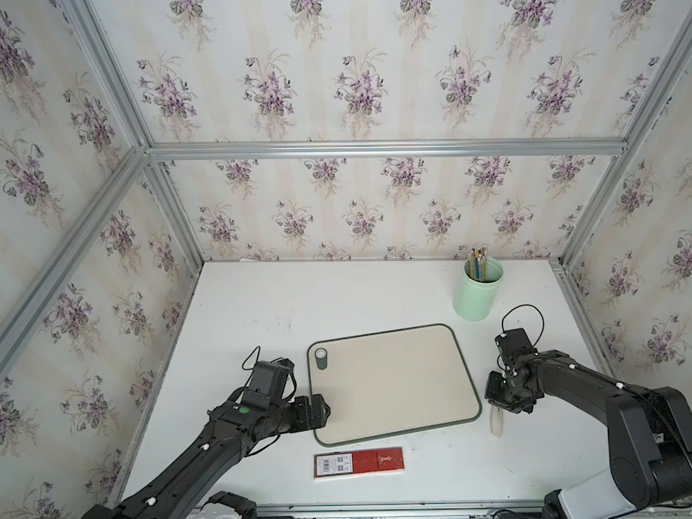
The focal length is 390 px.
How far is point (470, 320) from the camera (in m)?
1.09
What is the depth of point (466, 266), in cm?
102.0
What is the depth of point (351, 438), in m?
0.87
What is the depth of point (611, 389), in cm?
52.4
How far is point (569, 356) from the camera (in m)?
0.67
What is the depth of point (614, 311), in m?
1.07
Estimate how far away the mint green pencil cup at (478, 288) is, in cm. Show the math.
Physical size ≈ 18.6 cm
Endpoints: (468, 319), (488, 257)
Size in pixels = √((488 - 468)² + (319 - 257)²) = 65 px
Distance = focal length × physical size / size in pixels = 390 × 18.6 / 65 = 111.6 cm
